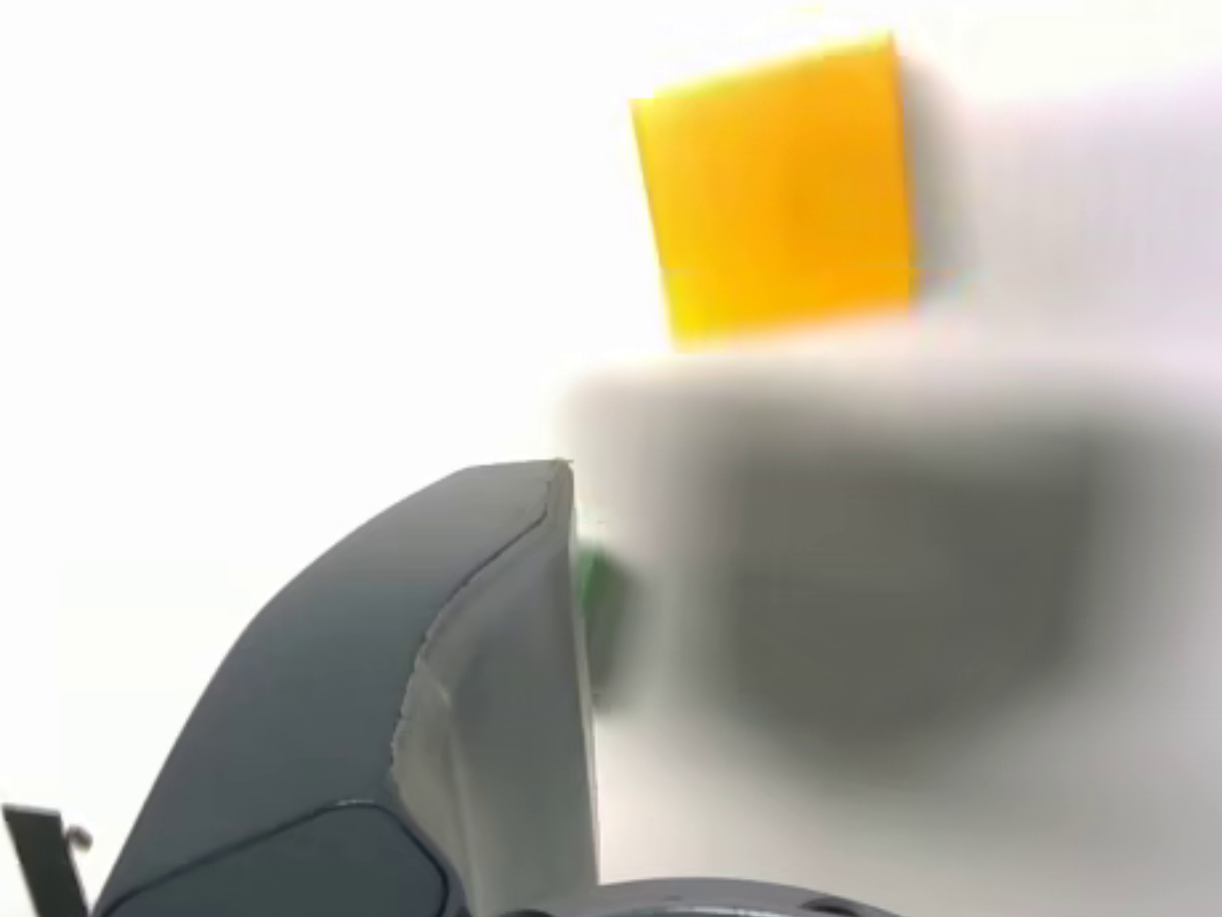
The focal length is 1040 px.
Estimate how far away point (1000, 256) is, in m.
0.194
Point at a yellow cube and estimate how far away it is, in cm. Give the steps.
Position in the image: (771, 166)
Edge pixels: (762, 69), (804, 321)
Size in pixels = √((804 − 762)² + (321 − 69)²) = 255 px
Real size ≈ 3.8 cm
Distance from the camera = focal length × real size / size in pixels = 1040 × 3.8 / 255 = 15.5 cm
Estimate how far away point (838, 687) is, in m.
0.242
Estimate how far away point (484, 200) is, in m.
0.207
